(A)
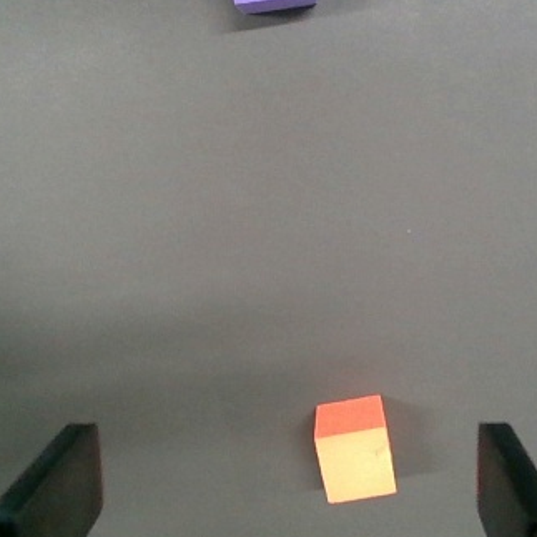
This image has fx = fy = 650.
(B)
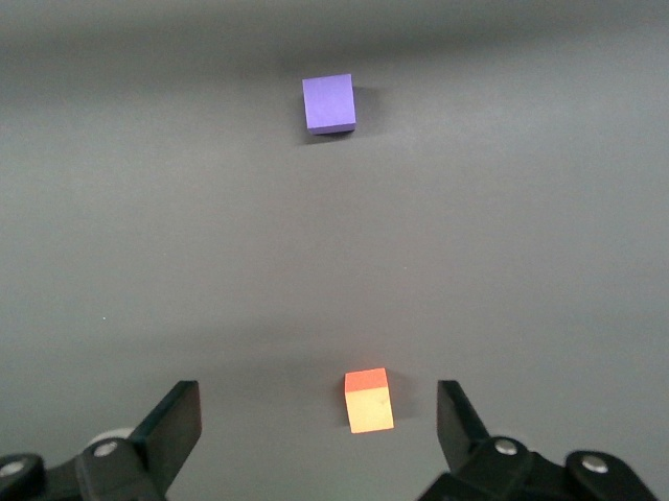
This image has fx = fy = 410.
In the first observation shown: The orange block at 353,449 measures 2.4 inches across.
